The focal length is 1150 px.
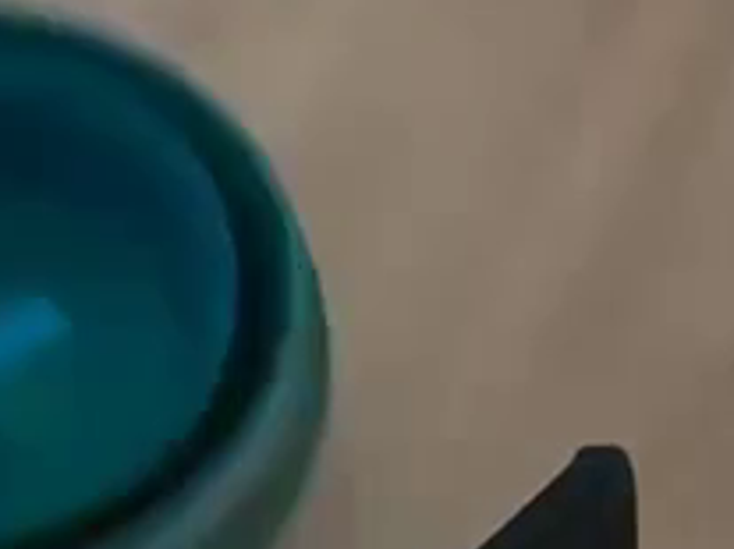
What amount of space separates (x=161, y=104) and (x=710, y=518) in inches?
8.06

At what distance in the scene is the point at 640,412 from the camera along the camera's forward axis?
0.369 meters

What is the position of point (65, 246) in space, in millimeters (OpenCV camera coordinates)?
(-75, -7, 327)

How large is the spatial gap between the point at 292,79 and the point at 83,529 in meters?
0.201

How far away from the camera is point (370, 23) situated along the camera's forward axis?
43.2 centimetres

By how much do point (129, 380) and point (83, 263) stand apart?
36 millimetres

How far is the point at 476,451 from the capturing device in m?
0.358

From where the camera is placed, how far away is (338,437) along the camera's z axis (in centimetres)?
35.6

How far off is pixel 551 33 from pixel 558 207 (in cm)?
7.8

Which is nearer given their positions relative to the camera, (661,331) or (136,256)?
(136,256)

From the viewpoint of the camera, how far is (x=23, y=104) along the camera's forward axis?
1.029 ft

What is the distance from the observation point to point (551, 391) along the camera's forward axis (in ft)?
1.214

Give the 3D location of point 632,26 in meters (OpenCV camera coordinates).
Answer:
(0.105, -0.099, 0.447)

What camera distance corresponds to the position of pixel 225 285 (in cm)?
29.0

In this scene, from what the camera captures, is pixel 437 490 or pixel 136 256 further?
pixel 437 490

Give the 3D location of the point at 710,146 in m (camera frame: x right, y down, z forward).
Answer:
(0.130, -0.049, 0.424)

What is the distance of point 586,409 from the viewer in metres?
0.368

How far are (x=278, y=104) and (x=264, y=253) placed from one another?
13.3cm

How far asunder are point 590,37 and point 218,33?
13.7cm

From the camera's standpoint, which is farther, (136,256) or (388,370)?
(388,370)

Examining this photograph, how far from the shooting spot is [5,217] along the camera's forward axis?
0.329 metres
